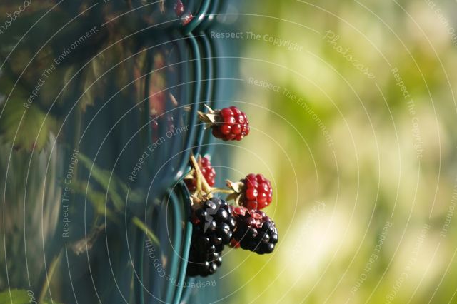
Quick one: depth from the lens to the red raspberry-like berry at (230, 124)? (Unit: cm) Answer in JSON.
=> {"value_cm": 33.0}
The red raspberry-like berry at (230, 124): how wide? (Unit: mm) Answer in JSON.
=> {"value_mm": 12}
